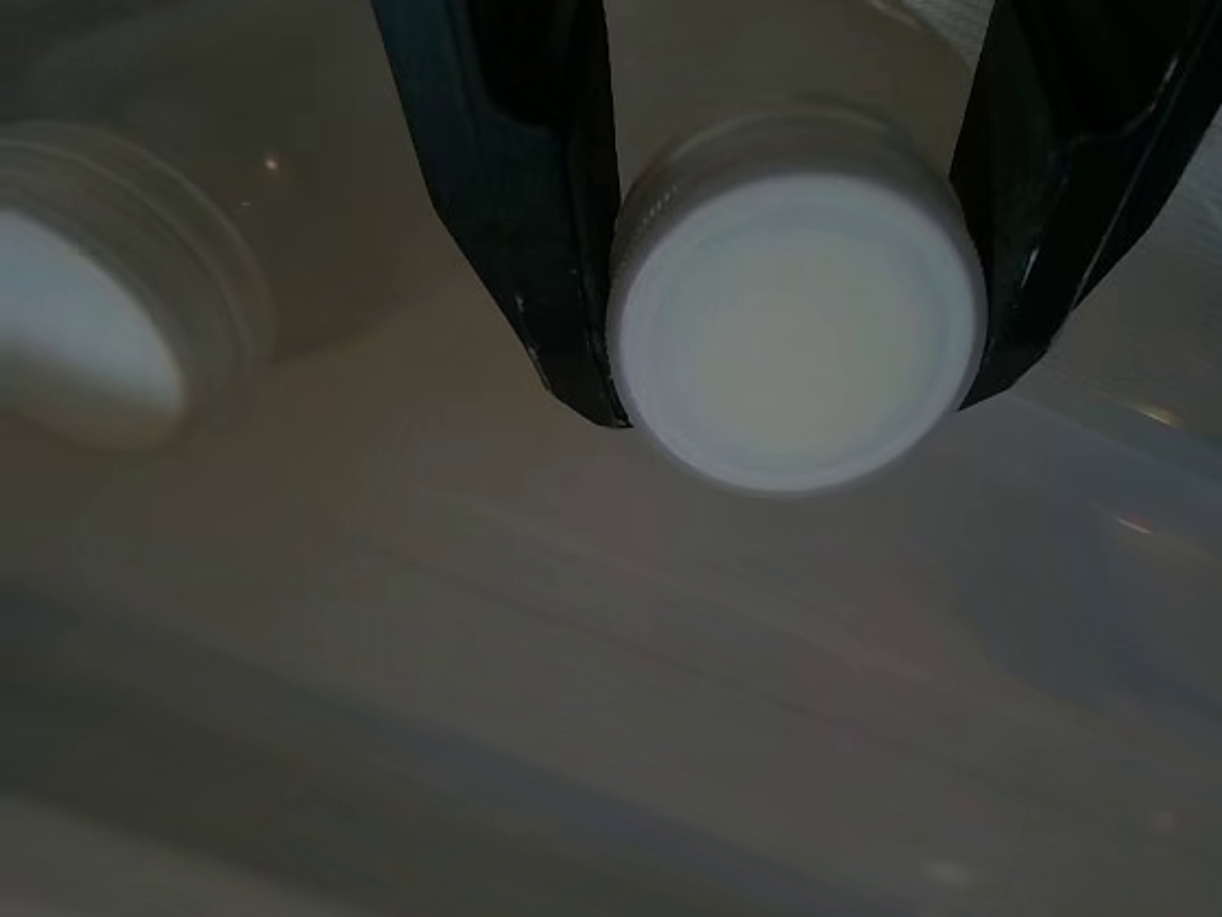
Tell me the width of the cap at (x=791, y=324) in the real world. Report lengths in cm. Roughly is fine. 3
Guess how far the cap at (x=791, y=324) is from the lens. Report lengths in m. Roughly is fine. 0.08
